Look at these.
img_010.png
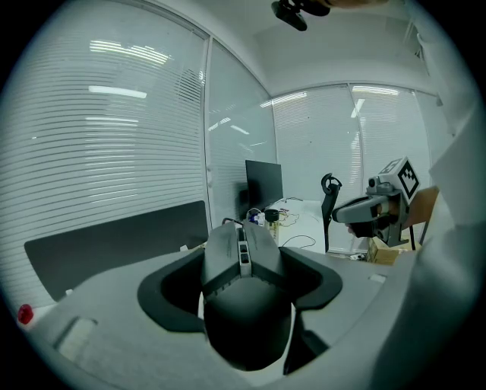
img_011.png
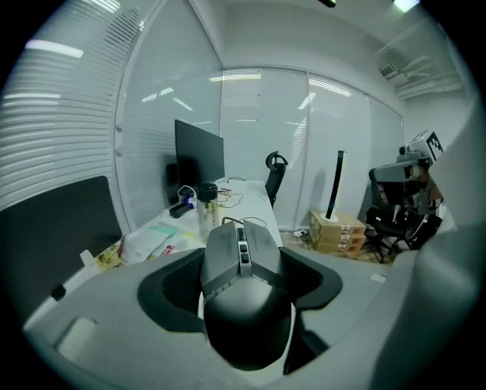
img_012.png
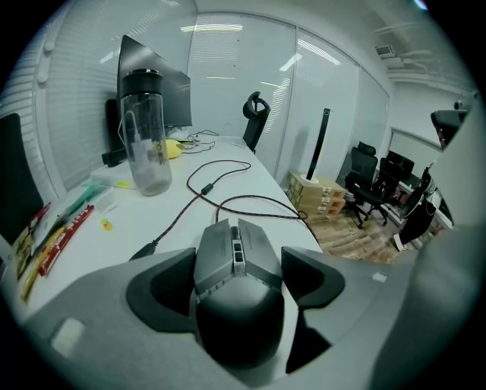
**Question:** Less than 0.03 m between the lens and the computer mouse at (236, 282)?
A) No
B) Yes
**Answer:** A

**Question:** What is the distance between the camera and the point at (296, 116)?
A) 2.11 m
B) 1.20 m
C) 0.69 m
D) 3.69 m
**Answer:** B

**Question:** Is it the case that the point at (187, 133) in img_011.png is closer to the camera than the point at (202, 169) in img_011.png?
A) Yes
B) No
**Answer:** A

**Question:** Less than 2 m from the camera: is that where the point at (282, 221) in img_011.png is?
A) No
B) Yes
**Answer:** B

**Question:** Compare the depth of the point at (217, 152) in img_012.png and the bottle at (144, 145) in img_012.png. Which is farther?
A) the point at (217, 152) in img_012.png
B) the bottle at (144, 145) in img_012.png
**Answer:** A

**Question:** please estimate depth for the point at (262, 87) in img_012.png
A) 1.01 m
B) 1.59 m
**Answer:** A

